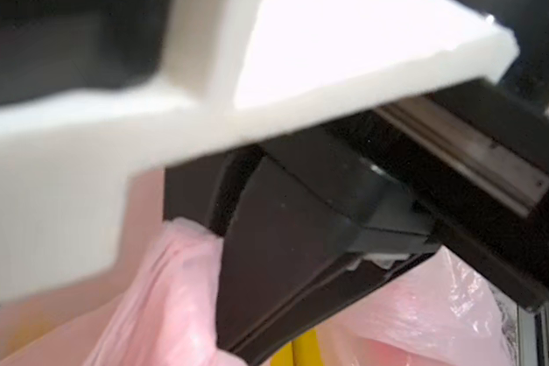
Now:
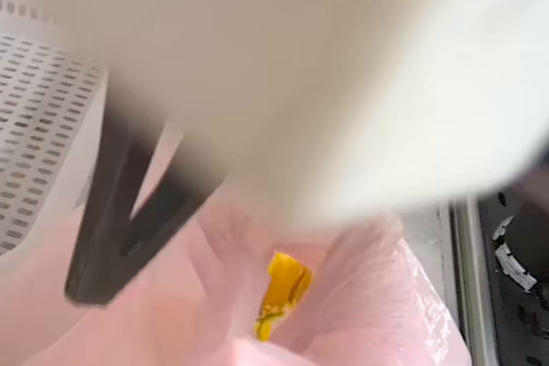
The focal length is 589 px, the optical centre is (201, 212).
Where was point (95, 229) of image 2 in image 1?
moved
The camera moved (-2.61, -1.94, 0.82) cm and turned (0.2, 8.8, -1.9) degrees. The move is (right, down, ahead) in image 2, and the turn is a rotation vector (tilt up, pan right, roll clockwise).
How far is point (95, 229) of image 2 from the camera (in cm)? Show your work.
In image 1: it moved, so can't triangulate
Depth ≈ 13.0 cm
